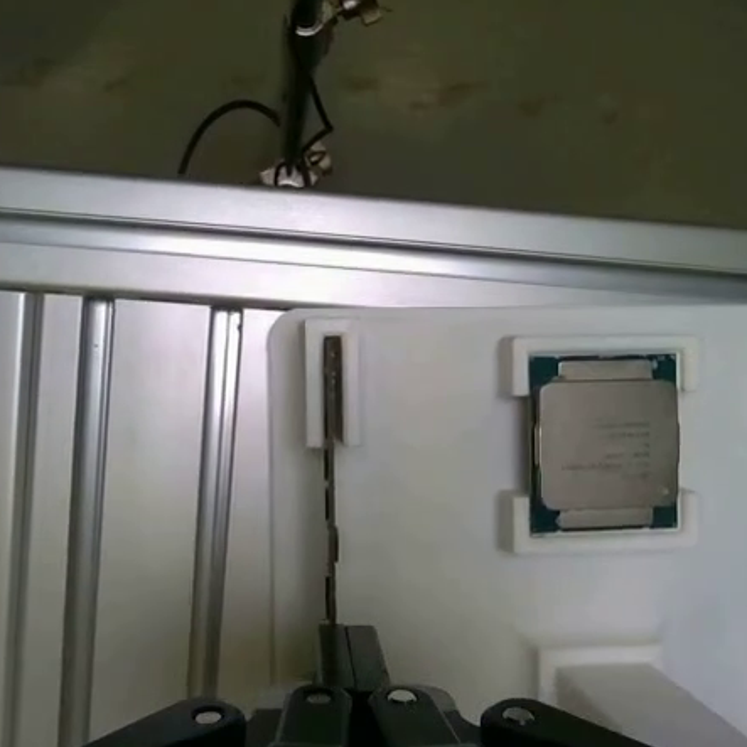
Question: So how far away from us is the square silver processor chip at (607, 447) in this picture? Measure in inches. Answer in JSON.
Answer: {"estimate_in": 7.6}

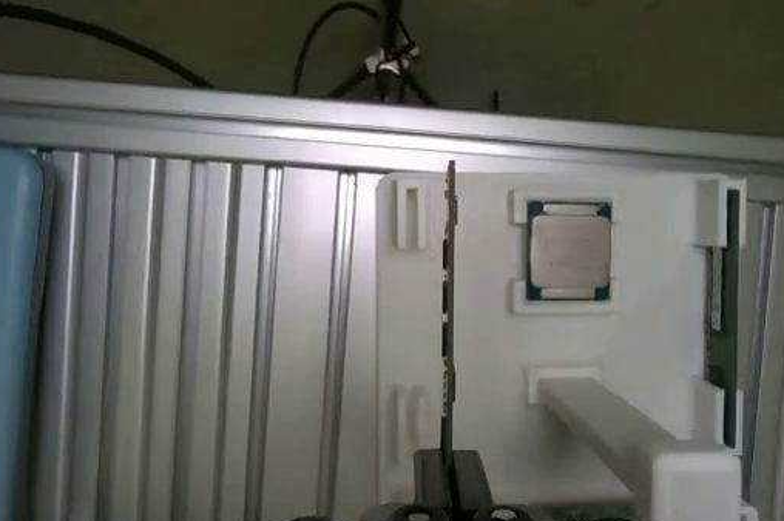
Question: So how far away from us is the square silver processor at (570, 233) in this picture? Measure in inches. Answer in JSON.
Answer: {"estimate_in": 12.4}

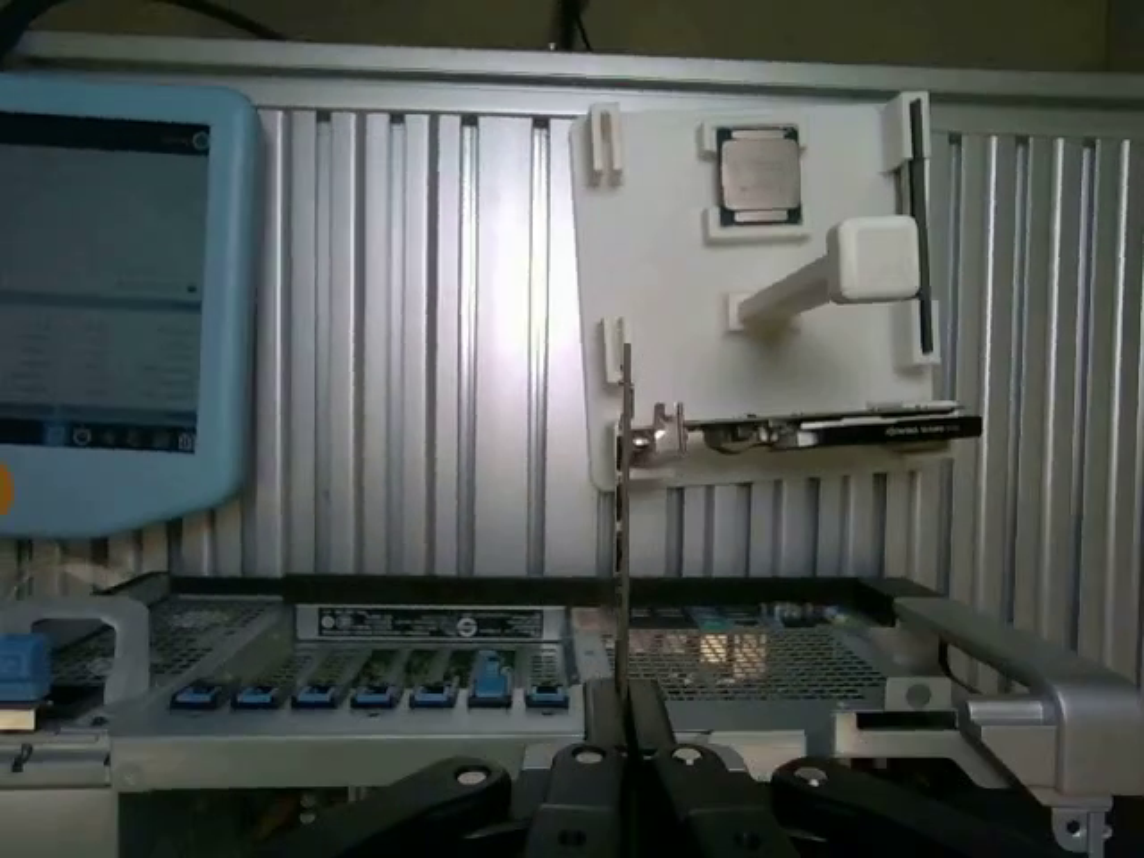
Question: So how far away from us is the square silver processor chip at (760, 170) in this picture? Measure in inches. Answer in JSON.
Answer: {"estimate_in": 14.8}

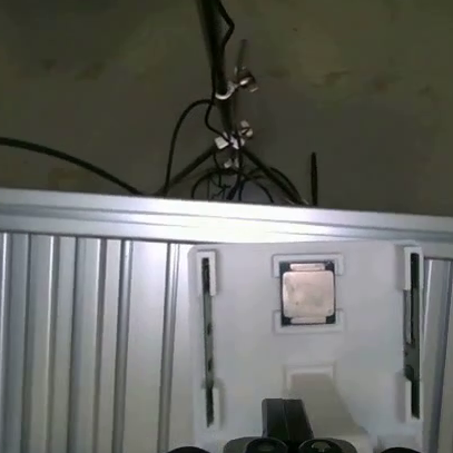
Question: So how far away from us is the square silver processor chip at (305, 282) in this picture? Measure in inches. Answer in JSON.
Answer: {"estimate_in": 14.0}

